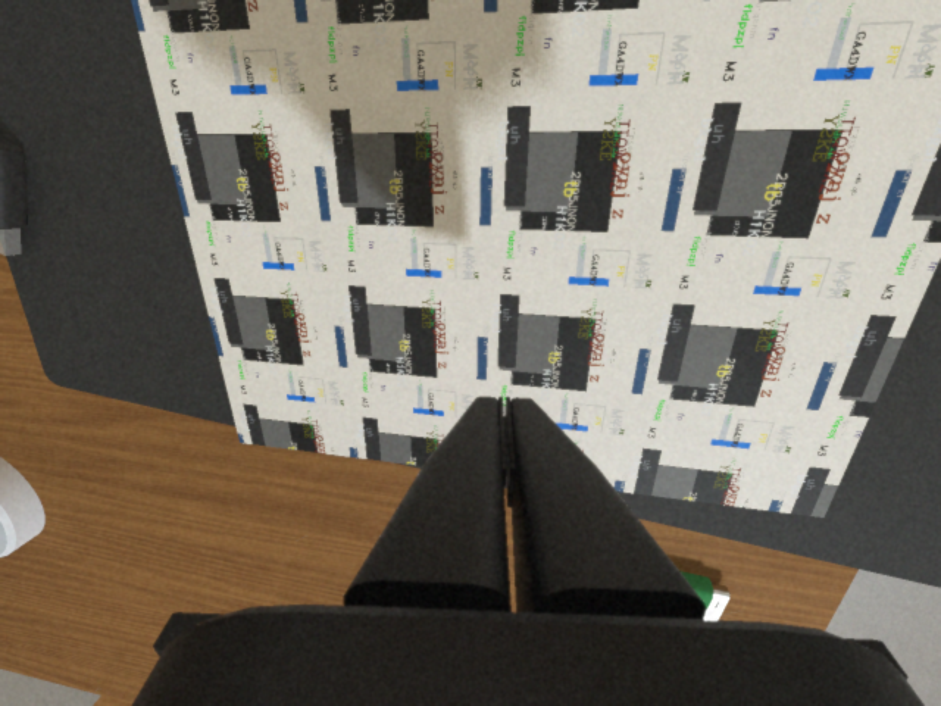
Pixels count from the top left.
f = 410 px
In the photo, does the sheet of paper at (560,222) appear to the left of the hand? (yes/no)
no
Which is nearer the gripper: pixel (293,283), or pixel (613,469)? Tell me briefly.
Looks like pixel (613,469).
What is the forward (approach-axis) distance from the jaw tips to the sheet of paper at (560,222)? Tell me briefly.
Still 6 centimetres.
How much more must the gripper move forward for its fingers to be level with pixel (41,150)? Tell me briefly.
10 centimetres or so.
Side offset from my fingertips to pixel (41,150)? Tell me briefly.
Just about 21 centimetres left.
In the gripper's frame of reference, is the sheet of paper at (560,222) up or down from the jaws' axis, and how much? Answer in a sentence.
Move 5 centimetres up.
